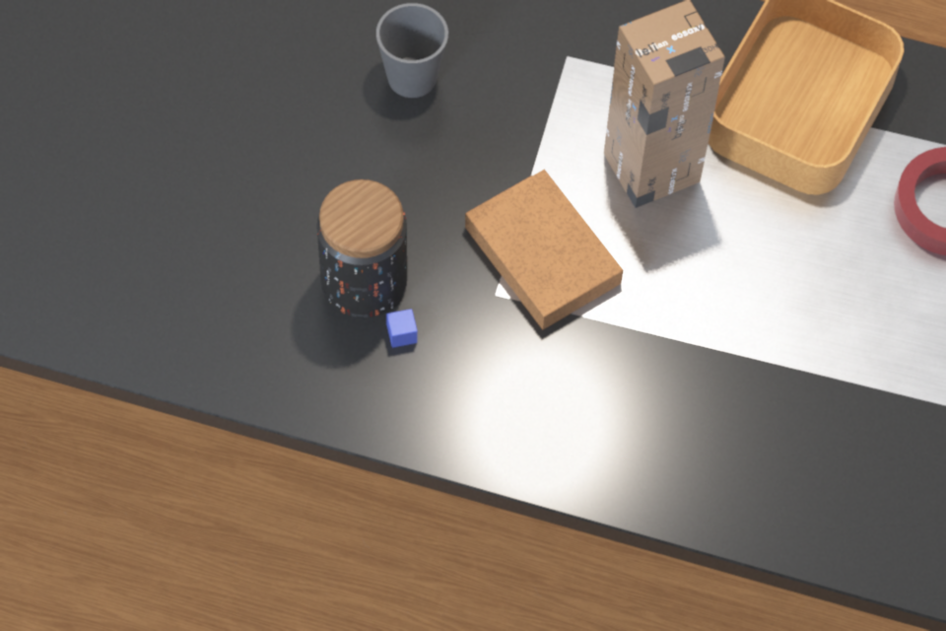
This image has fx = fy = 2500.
Of the surface at <662, 574> and the jar near <363, 248>, the one sitting further away is the surface at <662, 574>.
In this image, the depth of the box near <662, 103> is roughly 2.2 metres.
The range from the camera to the surface at <107, 303> is 2.3 metres.
The cube near <402, 327> lies at roughly 2.3 metres from the camera.
The photo places the cup near <412, 47> at a depth of 2.5 metres.
From where the picture was taken, the surface at <864, 555> is about 2.2 metres away.
